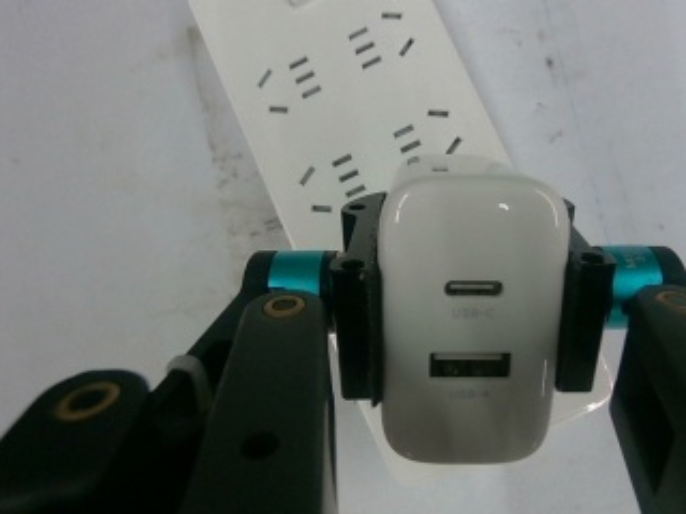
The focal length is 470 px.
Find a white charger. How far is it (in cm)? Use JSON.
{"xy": [474, 230], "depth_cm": 8.6}
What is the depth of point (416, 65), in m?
0.173
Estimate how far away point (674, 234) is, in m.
0.189
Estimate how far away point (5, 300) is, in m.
0.215
